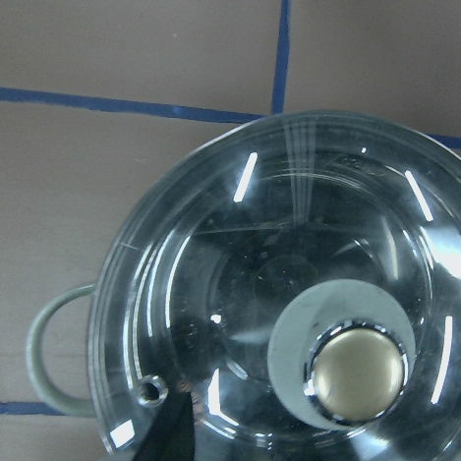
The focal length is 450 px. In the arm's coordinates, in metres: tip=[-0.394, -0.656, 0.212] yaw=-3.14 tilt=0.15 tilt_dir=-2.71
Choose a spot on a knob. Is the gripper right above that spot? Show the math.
Knob: pixel (359, 369)
Where the gripper would land: (316, 377)
Gap right in the picture ≈ 0.017 m
Gap up in the picture ≈ 0.003 m
Picture right, in the arm's axes = (cos(yaw), sin(yaw)) = (cos(-3.14), sin(-3.14)) = (-1.000, -0.002)
Picture up, in the arm's axes = (-sin(yaw), cos(yaw)) = (0.002, -1.000)
Move = gap right × picture right + gap up × picture up = 0.017 × (-1.000, -0.002) + 0.003 × (0.002, -1.000) = (-0.017, -0.003) m
New position = tip + move = (-0.394, -0.656) + (-0.017, -0.003) = (-0.411, -0.659) m
Length of the move = √((-0.017)² + (-0.003)²) = 0.017 m
Lined up (within 0.02 m)? 0.017 < 0.02, so yes
